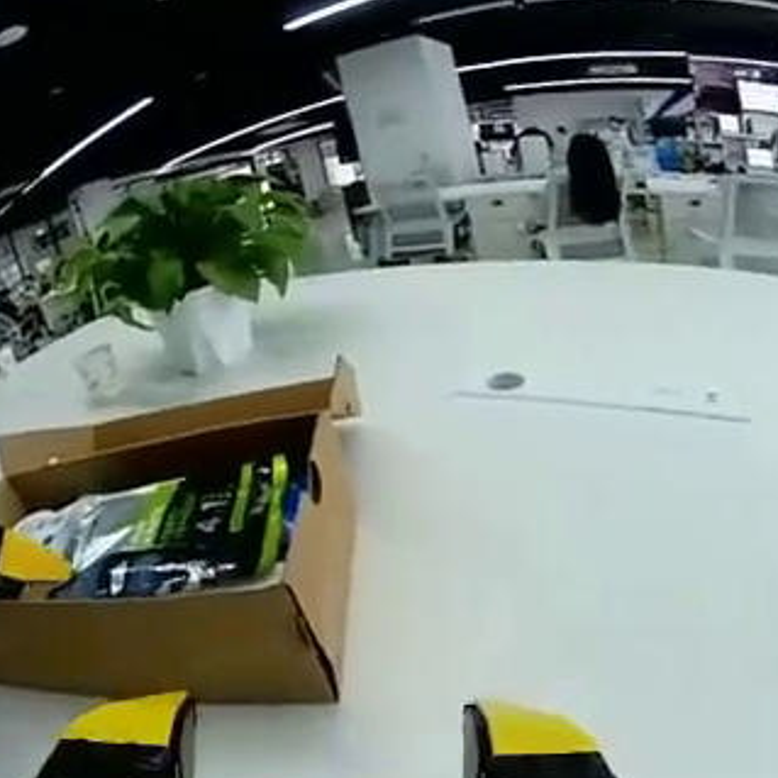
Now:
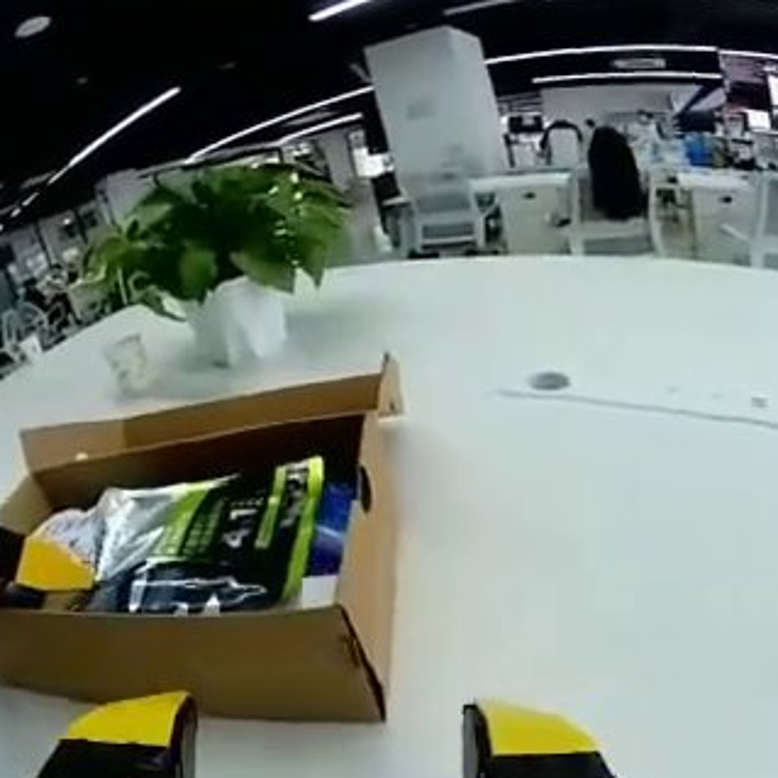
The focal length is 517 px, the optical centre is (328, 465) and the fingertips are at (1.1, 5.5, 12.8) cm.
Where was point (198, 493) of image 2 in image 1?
[168, 491]
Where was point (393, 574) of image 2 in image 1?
[348, 565]
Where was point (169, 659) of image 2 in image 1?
[140, 645]
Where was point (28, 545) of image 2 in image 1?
[6, 537]
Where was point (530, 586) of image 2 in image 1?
[483, 576]
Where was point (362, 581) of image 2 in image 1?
[309, 566]
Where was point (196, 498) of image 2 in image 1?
[166, 496]
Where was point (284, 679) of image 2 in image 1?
[243, 661]
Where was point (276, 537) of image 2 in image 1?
[248, 524]
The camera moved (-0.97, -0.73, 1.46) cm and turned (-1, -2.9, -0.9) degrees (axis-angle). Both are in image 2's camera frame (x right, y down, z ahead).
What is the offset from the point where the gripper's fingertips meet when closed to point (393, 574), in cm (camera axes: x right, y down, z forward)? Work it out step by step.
In image 1: (348, 565)
Lens distortion: too large to triangulate
Estimated depth ≈ 29.9 cm
Right of the camera ≈ 3.9 cm
Down from the camera ≈ 6.4 cm
Offset = (right, down, depth) − fingertips = (3.9, 6.4, 29.9) − (1.1, 5.5, 12.8) = (2.8, 0.9, 17.1) cm
Between the fingers? no
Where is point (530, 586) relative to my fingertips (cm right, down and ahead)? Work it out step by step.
In image 1: (483, 576)
Lens distortion: too large to triangulate
Estimated depth ≈ 27.1 cm
Right of the camera ≈ 11.4 cm
Down from the camera ≈ 6.8 cm
Offset = (right, down, depth) − fingertips = (11.4, 6.8, 27.1) − (1.1, 5.5, 12.8) = (10.3, 1.3, 14.3) cm
Between the fingers? no
